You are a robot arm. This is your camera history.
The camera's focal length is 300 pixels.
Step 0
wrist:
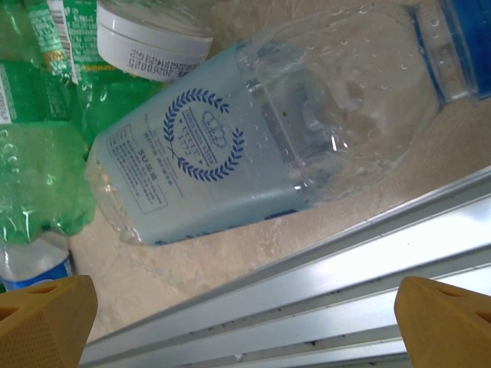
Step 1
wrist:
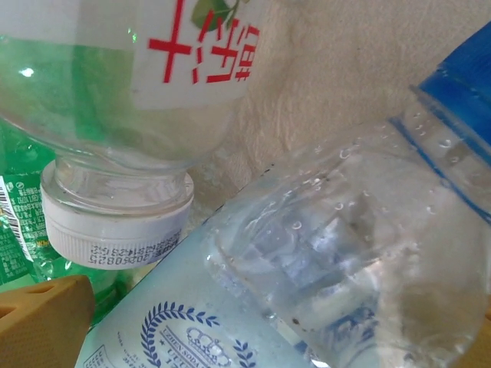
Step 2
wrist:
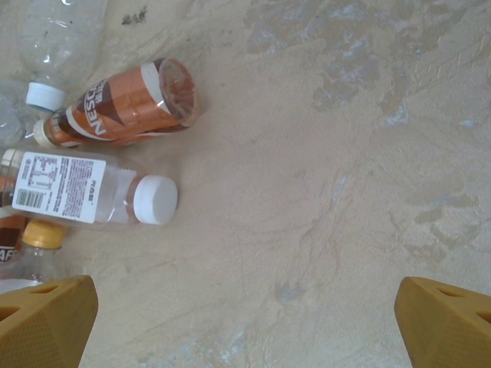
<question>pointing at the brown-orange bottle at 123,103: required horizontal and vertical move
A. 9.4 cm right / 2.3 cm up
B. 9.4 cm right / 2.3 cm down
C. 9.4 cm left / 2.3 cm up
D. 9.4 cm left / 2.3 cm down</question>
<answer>C.</answer>
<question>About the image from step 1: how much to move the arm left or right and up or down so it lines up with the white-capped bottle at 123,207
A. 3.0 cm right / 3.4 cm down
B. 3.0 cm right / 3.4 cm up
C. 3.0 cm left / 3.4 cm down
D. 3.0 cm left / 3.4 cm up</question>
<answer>D.</answer>
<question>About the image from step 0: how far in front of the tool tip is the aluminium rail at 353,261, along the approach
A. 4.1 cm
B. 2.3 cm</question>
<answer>A.</answer>
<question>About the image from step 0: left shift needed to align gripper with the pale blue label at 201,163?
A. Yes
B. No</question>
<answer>A.</answer>
